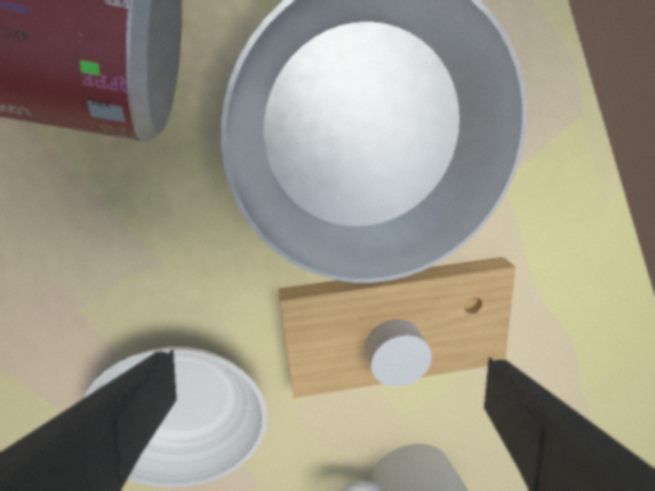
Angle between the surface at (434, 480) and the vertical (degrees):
6 deg
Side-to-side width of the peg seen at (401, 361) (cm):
3.5 centimeters
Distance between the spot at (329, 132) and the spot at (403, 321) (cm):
11.6 centimeters
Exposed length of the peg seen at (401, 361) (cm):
1.7 centimeters
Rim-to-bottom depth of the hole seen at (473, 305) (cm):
0.6 centimeters
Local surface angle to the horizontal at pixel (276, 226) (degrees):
65 deg
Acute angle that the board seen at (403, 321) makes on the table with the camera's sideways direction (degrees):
5 deg
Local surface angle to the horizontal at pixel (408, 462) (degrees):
83 deg
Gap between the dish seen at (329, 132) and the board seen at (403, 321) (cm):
2.0 centimeters
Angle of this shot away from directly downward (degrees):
25 deg
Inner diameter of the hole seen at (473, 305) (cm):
1.1 centimeters
